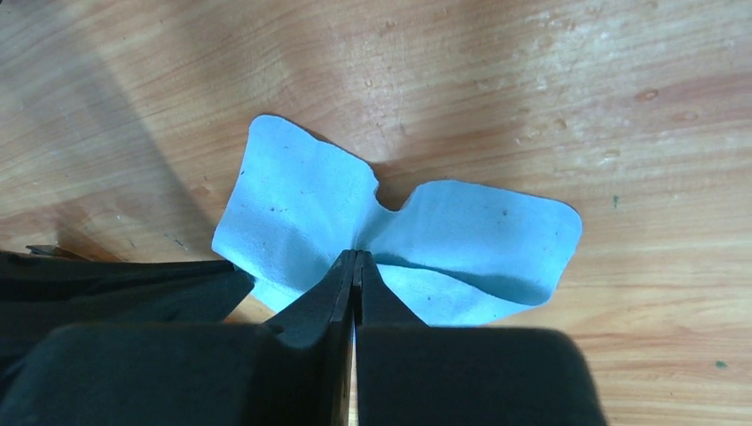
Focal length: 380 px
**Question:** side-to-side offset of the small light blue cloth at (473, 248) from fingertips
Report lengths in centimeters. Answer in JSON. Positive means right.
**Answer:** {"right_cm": 4.2}

